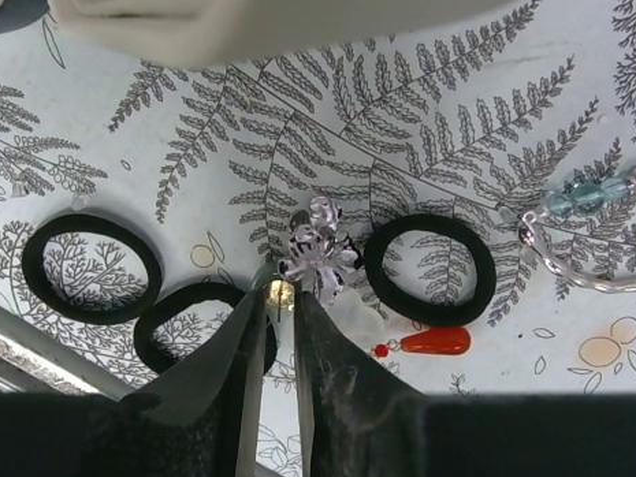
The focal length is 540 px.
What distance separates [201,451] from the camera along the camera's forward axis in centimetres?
4.8

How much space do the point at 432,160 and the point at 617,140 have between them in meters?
0.047

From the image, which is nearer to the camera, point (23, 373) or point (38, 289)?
point (38, 289)

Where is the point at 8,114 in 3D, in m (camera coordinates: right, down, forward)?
(-0.082, -0.033, 0.135)

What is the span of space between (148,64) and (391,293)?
0.298ft

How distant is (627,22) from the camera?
12.9 centimetres

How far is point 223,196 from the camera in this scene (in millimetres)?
146

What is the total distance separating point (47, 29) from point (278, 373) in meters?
0.119

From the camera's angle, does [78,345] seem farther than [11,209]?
Yes

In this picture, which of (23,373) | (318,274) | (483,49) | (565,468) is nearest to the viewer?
(565,468)

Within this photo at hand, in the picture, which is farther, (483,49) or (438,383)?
(438,383)

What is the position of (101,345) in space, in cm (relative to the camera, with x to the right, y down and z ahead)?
(-7.0, 3.4, 16.8)

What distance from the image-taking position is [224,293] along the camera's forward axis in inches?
6.18

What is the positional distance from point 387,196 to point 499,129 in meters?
0.033

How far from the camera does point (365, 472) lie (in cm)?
4.6

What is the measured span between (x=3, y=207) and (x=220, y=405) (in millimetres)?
111

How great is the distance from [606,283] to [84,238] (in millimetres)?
150

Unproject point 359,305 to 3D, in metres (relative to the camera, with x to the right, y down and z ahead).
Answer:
(0.012, 0.020, 0.161)

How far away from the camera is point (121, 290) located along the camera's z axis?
15.9cm

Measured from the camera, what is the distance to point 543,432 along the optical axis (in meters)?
0.034

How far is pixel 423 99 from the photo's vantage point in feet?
0.446

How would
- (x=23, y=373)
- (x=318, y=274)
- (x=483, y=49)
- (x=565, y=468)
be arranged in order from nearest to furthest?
1. (x=565, y=468)
2. (x=483, y=49)
3. (x=318, y=274)
4. (x=23, y=373)

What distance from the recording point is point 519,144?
5.56 inches
